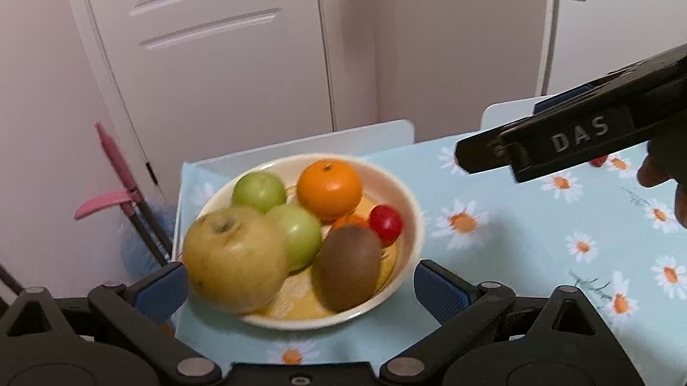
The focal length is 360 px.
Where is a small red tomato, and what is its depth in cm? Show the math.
Position in the image: (386, 220)
Endpoints: (375, 207), (397, 238)
Span in pixels = √((397 − 375)² + (238 − 207)²) = 38 px
Real span ≈ 3.4 cm
Distance = focal length × real span ÷ span in pixels = 360 × 3.4 ÷ 38 = 32.2 cm
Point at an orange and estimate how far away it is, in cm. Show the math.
Position in the image: (330, 187)
Endpoints: (304, 169), (355, 207)
Span in pixels = √((355 − 304)² + (207 − 169)²) = 64 px
Real span ≈ 5.9 cm
Distance = focal length × real span ÷ span in pixels = 360 × 5.9 ÷ 64 = 33.2 cm
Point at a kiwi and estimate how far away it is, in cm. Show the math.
Position in the image: (346, 265)
Endpoints: (315, 259), (378, 277)
Span in pixels = √((378 − 315)² + (277 − 259)²) = 66 px
Real span ≈ 4.9 cm
Distance = focal length × real span ÷ span in pixels = 360 × 4.9 ÷ 66 = 26.7 cm
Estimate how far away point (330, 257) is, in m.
0.259
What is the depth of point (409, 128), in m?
0.416
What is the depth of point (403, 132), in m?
0.417
